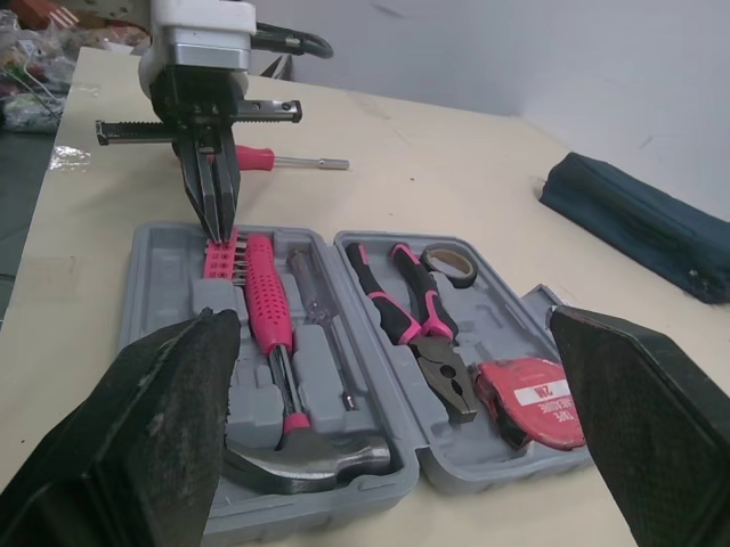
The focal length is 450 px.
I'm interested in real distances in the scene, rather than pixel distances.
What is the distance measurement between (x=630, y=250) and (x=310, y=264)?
400 millimetres

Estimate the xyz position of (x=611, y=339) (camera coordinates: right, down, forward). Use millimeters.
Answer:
(41, 11, 77)

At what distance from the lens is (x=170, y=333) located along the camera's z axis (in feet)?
0.252

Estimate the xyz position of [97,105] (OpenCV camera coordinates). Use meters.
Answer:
(-0.287, -0.181, 0.469)

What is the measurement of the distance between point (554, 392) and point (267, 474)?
161 mm

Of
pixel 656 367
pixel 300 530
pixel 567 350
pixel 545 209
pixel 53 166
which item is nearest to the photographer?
pixel 656 367

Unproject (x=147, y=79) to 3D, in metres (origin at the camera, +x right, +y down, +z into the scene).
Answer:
(-0.134, -0.120, 0.269)

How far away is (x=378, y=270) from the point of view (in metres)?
0.327

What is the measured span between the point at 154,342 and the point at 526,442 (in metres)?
0.207

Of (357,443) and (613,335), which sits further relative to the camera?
(357,443)

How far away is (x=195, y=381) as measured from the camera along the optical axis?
7.4 cm

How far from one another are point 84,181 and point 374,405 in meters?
0.290

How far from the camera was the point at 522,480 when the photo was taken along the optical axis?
222 millimetres

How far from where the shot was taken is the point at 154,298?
0.250 meters

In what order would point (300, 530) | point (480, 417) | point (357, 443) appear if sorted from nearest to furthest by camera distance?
point (300, 530)
point (357, 443)
point (480, 417)

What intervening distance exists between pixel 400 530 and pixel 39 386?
0.173 meters

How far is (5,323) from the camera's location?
0.223 m

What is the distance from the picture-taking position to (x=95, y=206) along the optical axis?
0.321 metres

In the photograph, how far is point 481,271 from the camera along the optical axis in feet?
1.164

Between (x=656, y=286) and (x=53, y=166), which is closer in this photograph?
(x=53, y=166)

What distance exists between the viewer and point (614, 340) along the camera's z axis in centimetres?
7.6

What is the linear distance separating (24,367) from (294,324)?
0.422ft

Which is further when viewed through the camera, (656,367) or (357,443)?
(357,443)
